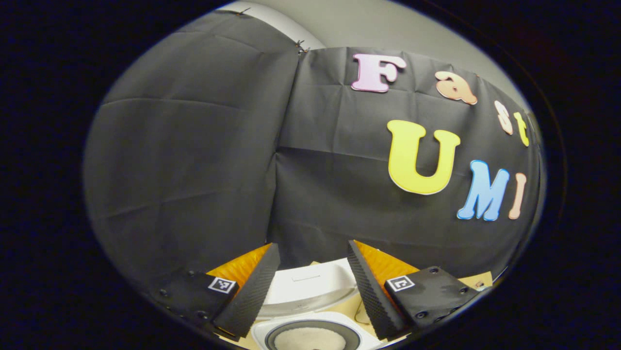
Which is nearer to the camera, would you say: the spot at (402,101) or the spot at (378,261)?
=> Looks like the spot at (378,261).
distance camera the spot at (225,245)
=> Around 60.5 cm.
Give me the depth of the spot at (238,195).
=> Maybe 64.6 cm.
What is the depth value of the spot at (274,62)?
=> Depth: 59.7 cm.
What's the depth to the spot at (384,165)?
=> The depth is 61.0 cm.
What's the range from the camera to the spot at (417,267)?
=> Somewhere near 55.6 cm.
